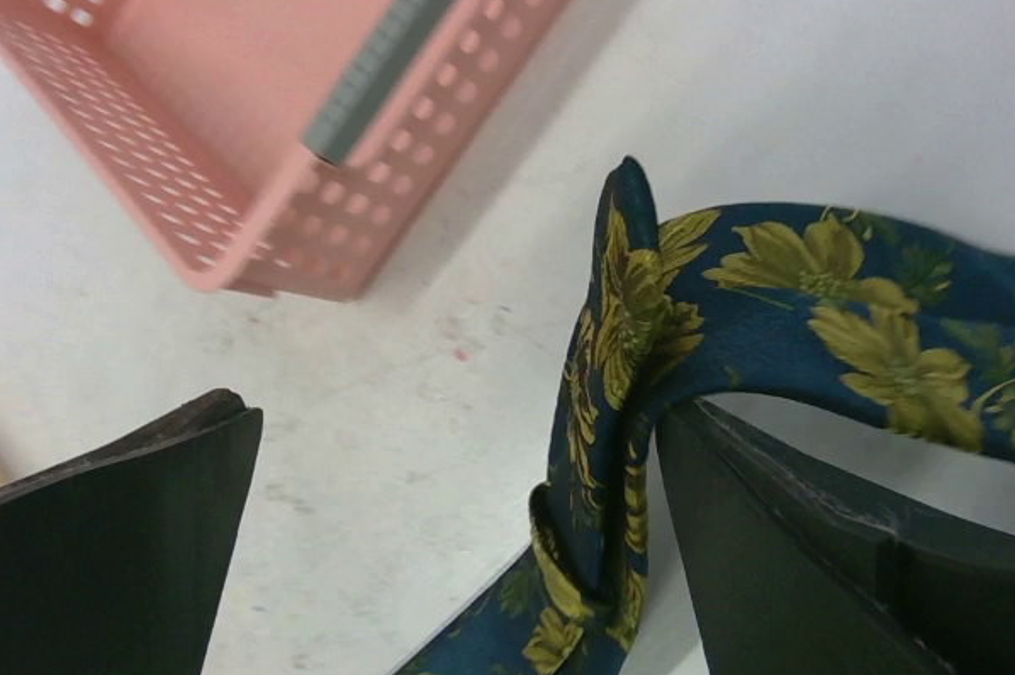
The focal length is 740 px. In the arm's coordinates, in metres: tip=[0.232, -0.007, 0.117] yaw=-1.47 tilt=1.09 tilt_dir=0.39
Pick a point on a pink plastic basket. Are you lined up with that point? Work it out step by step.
Pink plastic basket: at (270, 53)
Where the gripper would land if lowered vertically: (630, 413)
Offset right in the image ≈ -0.181 m
Offset up in the image ≈ 0.182 m
Image right, in the arm's axes = (cos(yaw), sin(yaw)) = (cos(-1.47), sin(-1.47)) = (0.101, -0.995)
Image up, in the arm's axes = (-sin(yaw), cos(yaw)) = (0.995, 0.101)
Move = offset right × image right + offset up × image up = -0.181 × (0.101, -0.995) + 0.182 × (0.995, 0.101) = (0.163, 0.198) m
Target = tip + move = (0.232, -0.007) + (0.163, 0.198) = (0.395, 0.191) m
Distance to move = √(0.163² + 0.198²) = 0.256 m
Lined up (within 0.02 m)? 0.256 ≥ 0.02, so no
